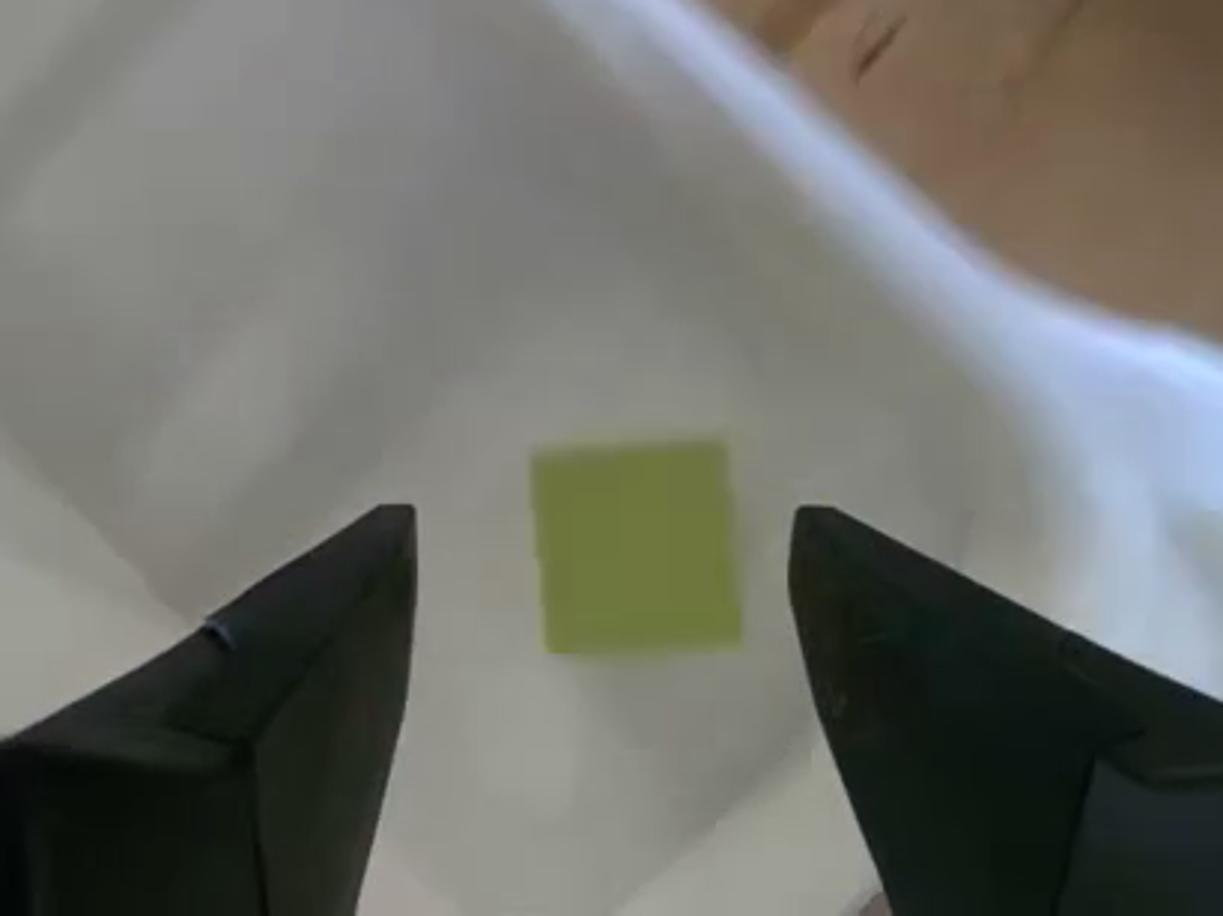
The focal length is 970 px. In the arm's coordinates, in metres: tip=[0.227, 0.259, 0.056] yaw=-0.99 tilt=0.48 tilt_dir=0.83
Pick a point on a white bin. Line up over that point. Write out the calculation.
White bin: at (168, 231)
Where the gripper would land: (635, 535)
Offset right in the picture ≈ -0.087 m
Offset up in the picture ≈ 0.057 m
Picture right, in the arm's axes = (cos(yaw), sin(yaw)) = (cos(-0.99), sin(-0.99)) = (0.549, -0.836)
Picture up, in the arm's axes = (-sin(yaw), cos(yaw)) = (0.836, 0.549)
Move = offset right · picture right + offset up · picture up = -0.087 · (0.549, -0.836) + 0.057 · (0.836, 0.549) = (0.000, 0.104) m
Goal = tip + move = (0.227, 0.259) + (0.000, 0.104) = (0.227, 0.363) m
Length of the move = √(0.000² + 0.104²) = 0.104 m
Already lined up (within 0.02 m)? 0.104 ≥ 0.02, so no
